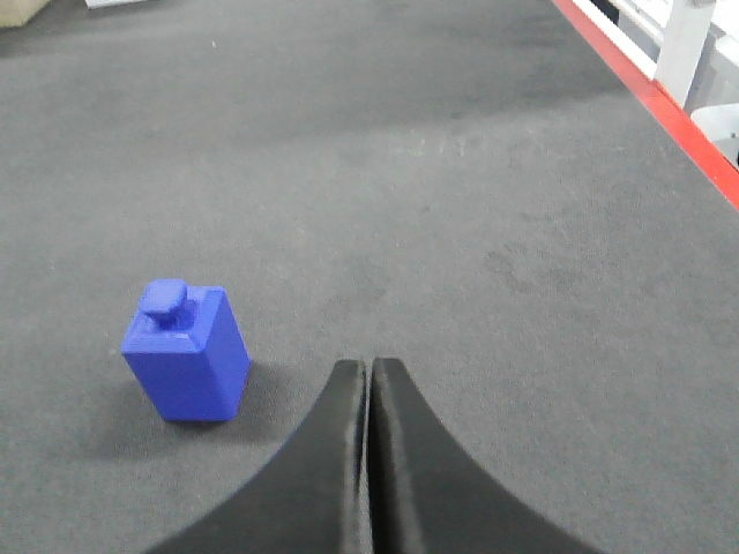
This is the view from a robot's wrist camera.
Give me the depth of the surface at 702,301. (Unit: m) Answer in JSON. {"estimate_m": 0.380}
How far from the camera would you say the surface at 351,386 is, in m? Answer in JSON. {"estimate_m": 0.108}
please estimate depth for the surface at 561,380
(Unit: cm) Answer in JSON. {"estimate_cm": 34.5}
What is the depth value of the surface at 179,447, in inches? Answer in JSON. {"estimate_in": 13.1}
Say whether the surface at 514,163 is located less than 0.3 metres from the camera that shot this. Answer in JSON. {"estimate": false}
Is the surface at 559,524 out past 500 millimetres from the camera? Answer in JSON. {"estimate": false}
